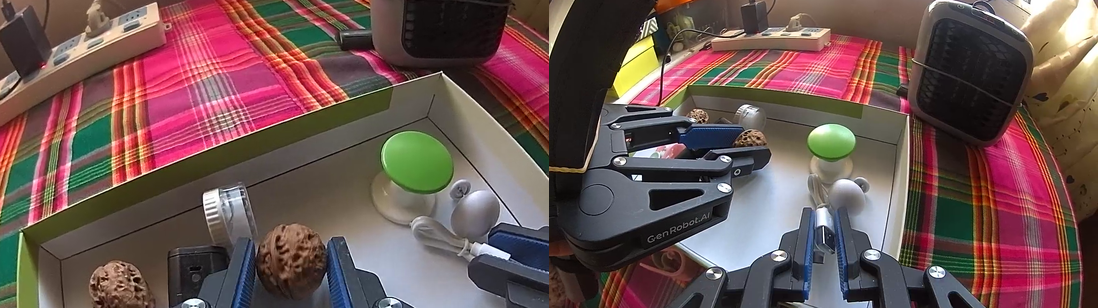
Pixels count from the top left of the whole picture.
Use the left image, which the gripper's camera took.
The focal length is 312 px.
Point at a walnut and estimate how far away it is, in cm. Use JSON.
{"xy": [290, 260], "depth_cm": 10.8}
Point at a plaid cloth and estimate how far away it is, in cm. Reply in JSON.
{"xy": [209, 87], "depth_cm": 21.6}
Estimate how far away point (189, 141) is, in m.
0.18
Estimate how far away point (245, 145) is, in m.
0.14
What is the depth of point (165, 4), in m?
0.39
